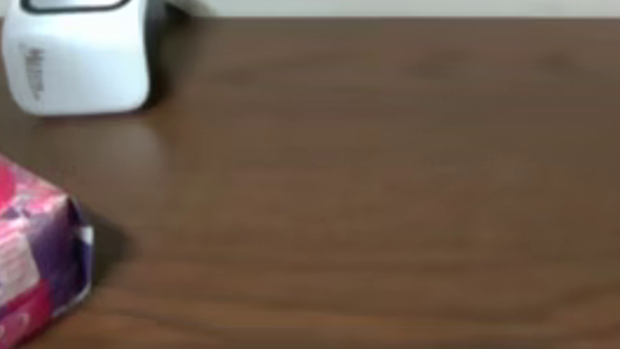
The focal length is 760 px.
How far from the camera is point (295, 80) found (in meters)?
0.521

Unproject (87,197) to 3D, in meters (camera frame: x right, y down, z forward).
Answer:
(-0.119, 0.012, 0.424)

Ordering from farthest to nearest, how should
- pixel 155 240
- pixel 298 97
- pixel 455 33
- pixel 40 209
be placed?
pixel 455 33 → pixel 298 97 → pixel 155 240 → pixel 40 209

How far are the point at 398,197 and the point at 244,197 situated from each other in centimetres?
8.3

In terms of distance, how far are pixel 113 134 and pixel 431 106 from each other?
0.199 m

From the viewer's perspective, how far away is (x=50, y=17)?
1.524 ft

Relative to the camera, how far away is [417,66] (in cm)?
53.1

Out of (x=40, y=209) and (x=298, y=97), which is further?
(x=298, y=97)

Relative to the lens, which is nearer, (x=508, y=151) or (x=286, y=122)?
(x=508, y=151)

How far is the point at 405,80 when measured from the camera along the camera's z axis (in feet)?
1.678

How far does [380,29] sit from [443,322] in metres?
0.309

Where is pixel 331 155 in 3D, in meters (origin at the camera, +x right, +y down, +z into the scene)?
(0.013, -0.011, 0.443)

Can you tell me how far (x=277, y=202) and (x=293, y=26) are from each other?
22.8 cm

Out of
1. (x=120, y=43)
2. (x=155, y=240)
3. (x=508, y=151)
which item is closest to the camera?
(x=155, y=240)

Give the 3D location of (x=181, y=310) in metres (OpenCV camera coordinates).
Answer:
(-0.056, 0.060, 0.348)

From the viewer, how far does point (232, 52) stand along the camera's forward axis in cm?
56.6

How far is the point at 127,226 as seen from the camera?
1.317ft

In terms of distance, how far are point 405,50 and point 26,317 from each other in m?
0.329

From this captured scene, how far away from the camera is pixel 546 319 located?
32.7cm

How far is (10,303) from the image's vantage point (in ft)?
1.050

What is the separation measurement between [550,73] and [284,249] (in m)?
0.246

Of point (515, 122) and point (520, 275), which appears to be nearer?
point (520, 275)

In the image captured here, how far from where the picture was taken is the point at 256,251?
378 mm
